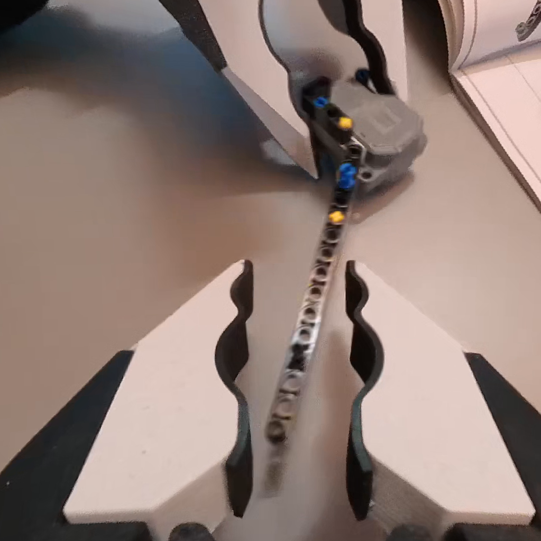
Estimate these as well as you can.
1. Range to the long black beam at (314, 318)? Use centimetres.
15.0 centimetres
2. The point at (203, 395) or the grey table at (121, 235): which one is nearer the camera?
the point at (203, 395)
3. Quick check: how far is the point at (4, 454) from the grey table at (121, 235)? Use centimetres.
10.8 centimetres
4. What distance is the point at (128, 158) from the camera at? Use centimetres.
24.5 centimetres
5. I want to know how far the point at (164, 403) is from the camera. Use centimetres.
8.0 centimetres
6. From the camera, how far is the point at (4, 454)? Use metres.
0.178 metres
